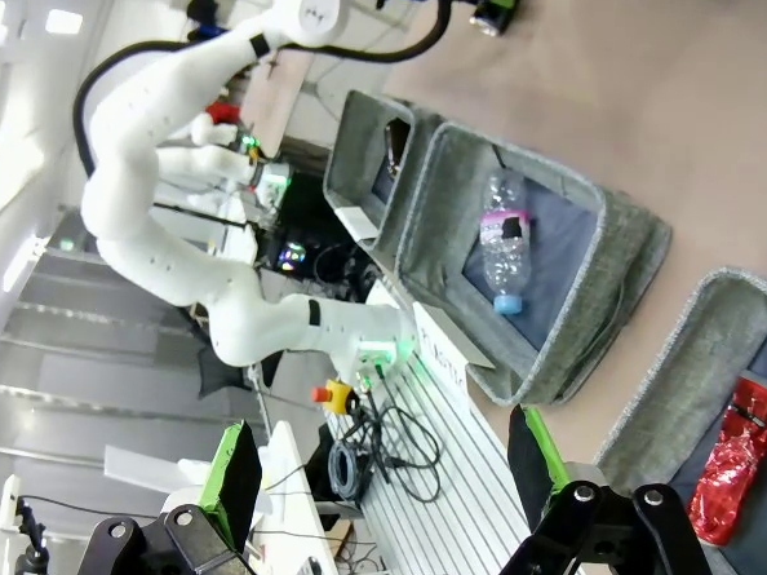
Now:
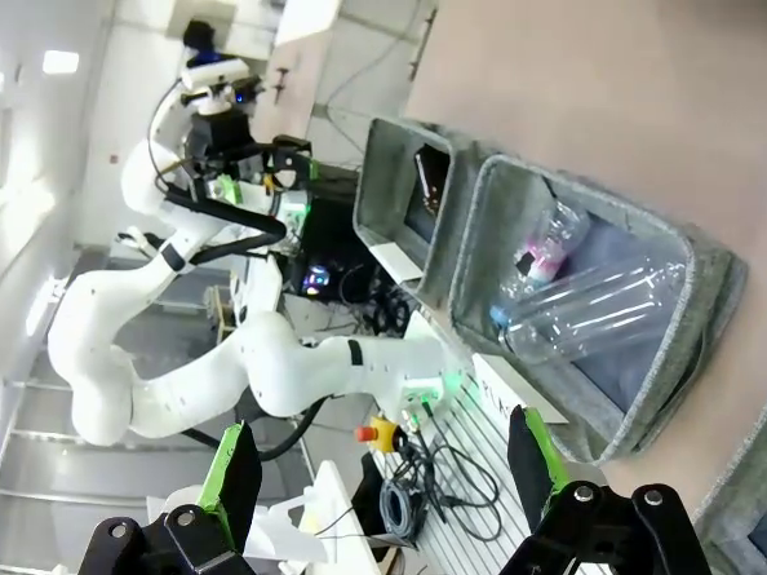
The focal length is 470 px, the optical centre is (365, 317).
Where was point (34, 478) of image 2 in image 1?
[0, 432]
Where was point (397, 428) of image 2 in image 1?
[350, 391]
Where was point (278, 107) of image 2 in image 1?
[270, 82]
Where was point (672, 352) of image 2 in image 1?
[585, 294]
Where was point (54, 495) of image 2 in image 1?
[19, 450]
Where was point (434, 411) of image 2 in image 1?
[386, 374]
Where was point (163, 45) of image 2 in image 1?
[166, 15]
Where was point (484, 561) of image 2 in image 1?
[423, 523]
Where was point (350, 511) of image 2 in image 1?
[300, 469]
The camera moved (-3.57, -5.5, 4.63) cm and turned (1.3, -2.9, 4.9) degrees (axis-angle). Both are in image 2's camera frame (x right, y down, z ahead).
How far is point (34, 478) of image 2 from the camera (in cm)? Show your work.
In image 1: (0, 432)
Lens distortion: too large to triangulate
Depth by eye ≈ 265.0 cm
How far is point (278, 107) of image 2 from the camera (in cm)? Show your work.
In image 1: (270, 82)
Lens distortion: too large to triangulate
Depth by eye ≈ 216.2 cm
